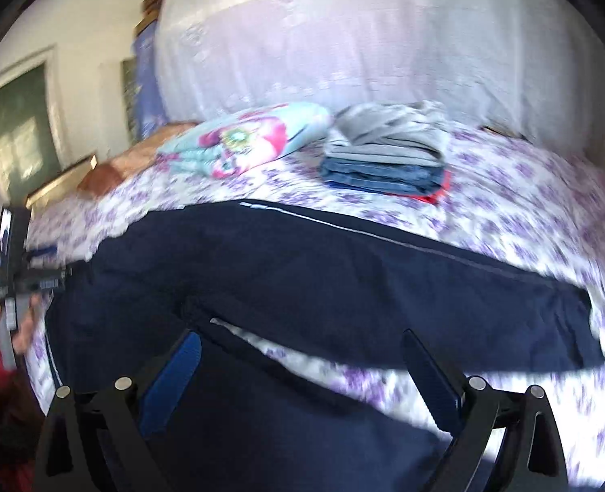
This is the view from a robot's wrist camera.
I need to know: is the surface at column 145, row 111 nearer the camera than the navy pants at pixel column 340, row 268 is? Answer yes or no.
no

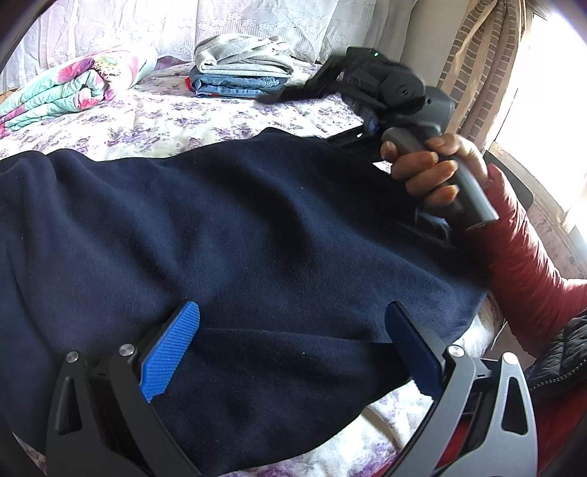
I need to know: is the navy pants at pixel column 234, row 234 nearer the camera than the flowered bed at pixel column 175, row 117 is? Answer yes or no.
yes

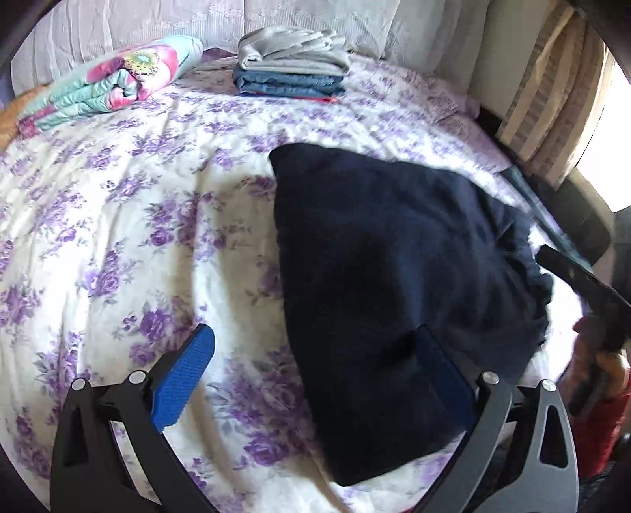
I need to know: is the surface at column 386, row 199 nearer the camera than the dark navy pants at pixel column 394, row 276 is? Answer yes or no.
no

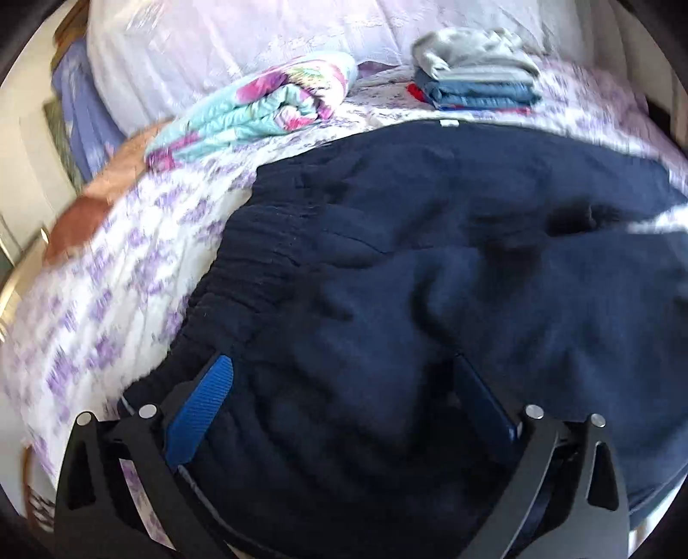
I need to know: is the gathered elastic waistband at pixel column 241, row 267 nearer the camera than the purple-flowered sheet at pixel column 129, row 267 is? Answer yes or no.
yes

